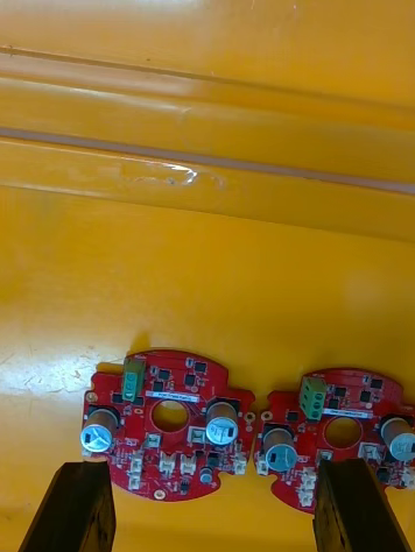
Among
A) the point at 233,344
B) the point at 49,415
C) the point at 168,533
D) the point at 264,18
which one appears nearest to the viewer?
the point at 264,18

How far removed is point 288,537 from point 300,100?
0.856 ft

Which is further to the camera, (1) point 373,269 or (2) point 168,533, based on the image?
(2) point 168,533

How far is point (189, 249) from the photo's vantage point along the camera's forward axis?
21.4 centimetres

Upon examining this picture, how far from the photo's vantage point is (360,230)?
0.140 meters

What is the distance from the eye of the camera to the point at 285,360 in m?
0.237

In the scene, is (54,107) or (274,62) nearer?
(54,107)

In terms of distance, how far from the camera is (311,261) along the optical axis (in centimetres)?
21.3

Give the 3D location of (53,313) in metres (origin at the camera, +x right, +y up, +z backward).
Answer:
(-0.077, -0.019, -0.232)

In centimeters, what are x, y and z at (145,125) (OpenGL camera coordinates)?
(-1.8, 4.3, -13.0)

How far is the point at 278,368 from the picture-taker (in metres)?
0.239

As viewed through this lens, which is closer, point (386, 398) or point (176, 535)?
point (386, 398)

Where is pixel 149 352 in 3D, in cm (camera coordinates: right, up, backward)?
(-3.0, -3.9, -23.8)

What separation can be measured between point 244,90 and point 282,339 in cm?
12.0

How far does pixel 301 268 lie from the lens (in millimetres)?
215

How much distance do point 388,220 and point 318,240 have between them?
0.233 ft

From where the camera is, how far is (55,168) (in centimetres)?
13.6

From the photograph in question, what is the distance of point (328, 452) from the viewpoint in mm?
249

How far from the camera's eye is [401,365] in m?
0.234

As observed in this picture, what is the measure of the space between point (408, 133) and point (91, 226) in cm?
14.0

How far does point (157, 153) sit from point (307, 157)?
44mm

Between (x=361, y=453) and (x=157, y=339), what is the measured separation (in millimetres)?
127

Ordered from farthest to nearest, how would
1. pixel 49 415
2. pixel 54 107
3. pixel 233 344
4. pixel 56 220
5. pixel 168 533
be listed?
pixel 168 533 → pixel 49 415 → pixel 233 344 → pixel 56 220 → pixel 54 107
